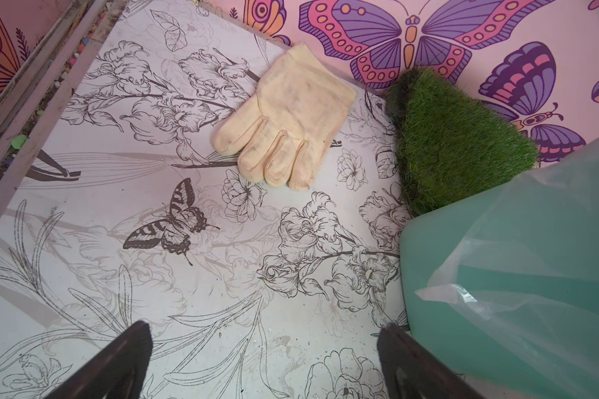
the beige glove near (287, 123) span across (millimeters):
124
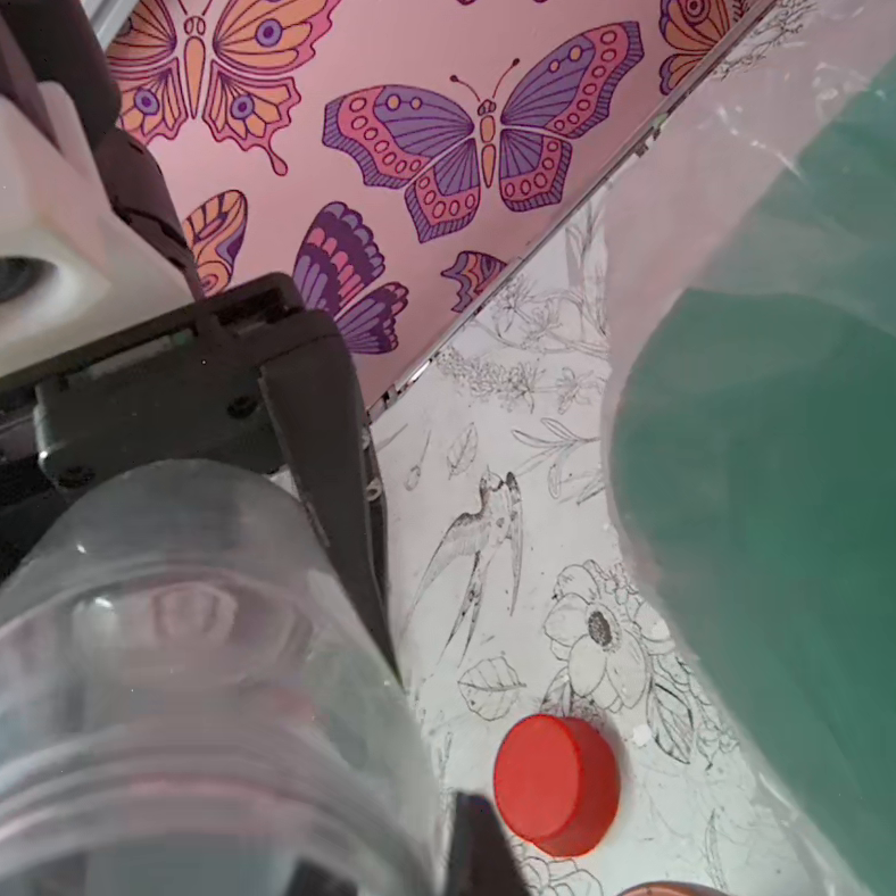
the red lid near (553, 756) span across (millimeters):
72
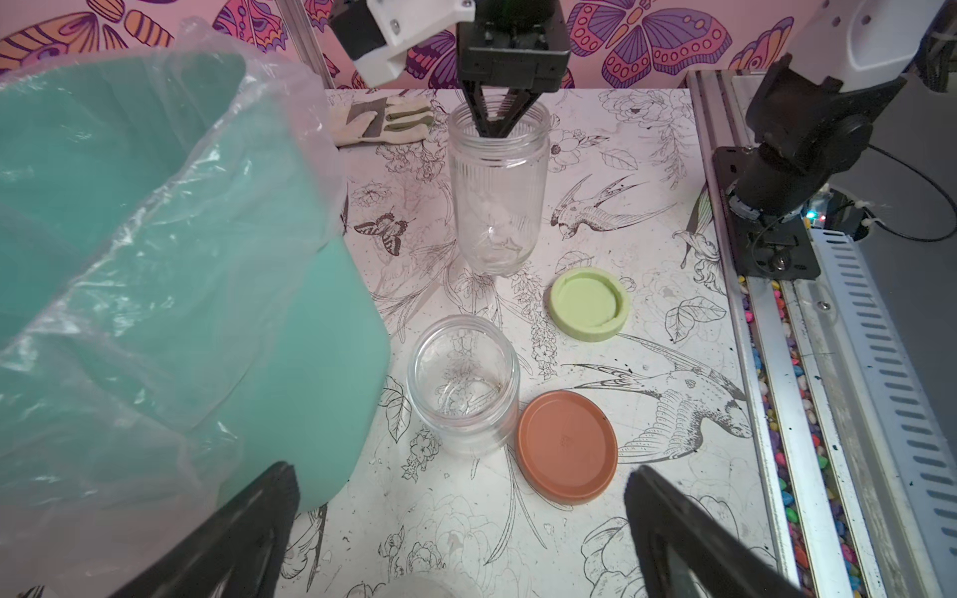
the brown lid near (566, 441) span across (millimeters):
80
